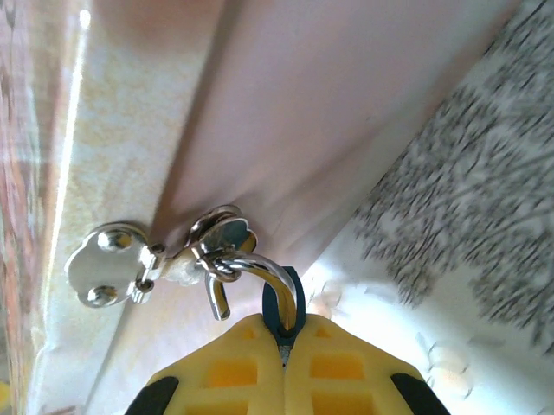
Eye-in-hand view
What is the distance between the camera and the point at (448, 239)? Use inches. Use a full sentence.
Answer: The distance between the lens and the point at (448, 239) is 4 in.
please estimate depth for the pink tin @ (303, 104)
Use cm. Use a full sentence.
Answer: From where the picture was taken, the pink tin @ (303, 104) is about 6 cm away.
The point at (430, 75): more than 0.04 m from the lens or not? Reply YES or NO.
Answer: YES.
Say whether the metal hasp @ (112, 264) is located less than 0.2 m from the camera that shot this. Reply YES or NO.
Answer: YES.
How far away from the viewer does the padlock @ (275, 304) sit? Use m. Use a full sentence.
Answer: The z-distance from the camera to the padlock @ (275, 304) is 0.09 m.
